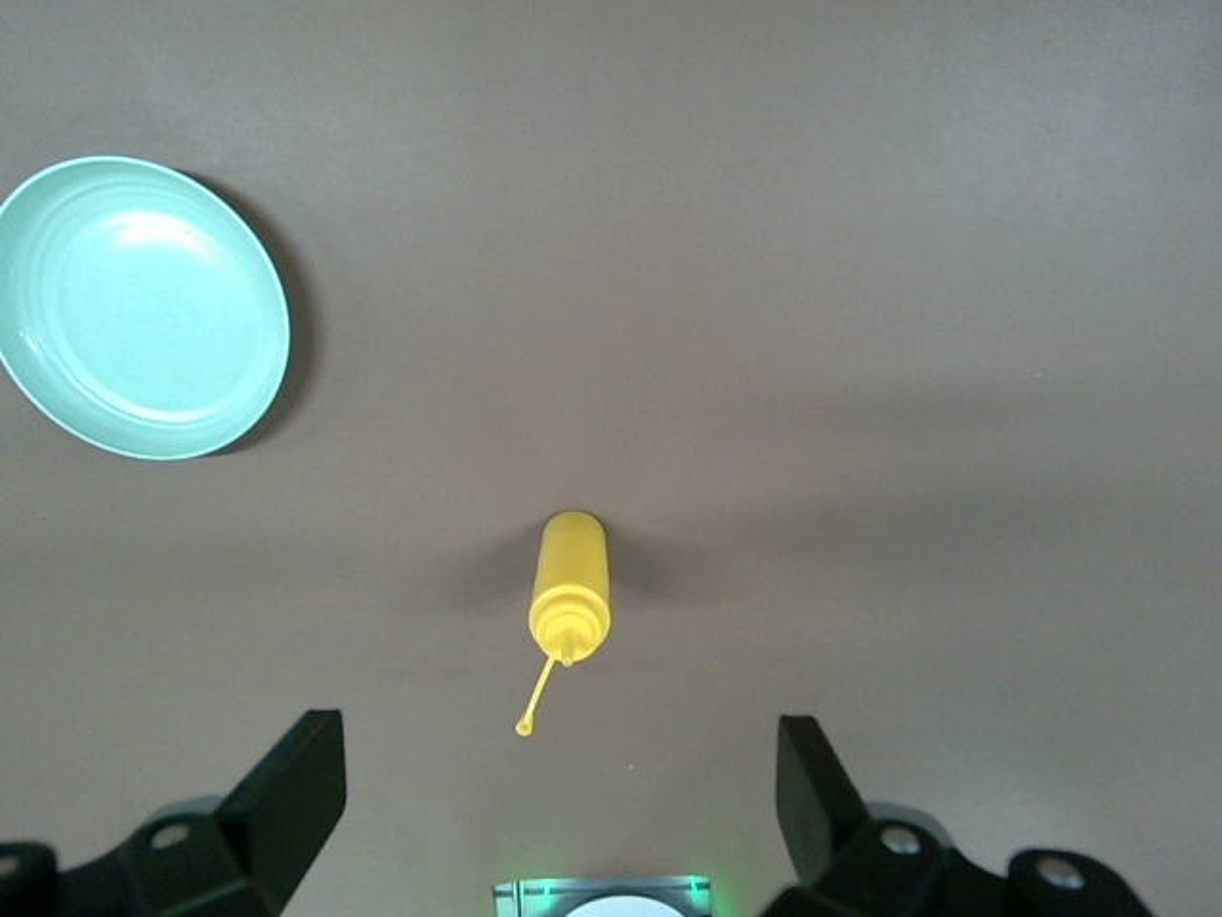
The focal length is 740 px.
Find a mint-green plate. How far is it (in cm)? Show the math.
Position in the image: (142, 297)
Opposite edges: (145, 163), (145, 457)
Apparent size = 457 - 163 = 294 px
Physical size ~ 19.6 cm
Distance = focal length * physical size / apparent size = 740 * 19.6 / 294 = 49.3 cm
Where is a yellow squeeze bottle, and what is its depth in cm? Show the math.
Position in the image: (569, 606)
Opposite edges: (530, 620), (608, 629)
Apparent size = sqrt((608 - 530)**2 + (629 - 620)**2) = 79 px
Physical size ~ 4.6 cm
Distance = focal length * physical size / apparent size = 740 * 4.6 / 79 = 43.1 cm
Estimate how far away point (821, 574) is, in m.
0.579
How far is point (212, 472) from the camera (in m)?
0.546
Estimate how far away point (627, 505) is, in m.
0.559
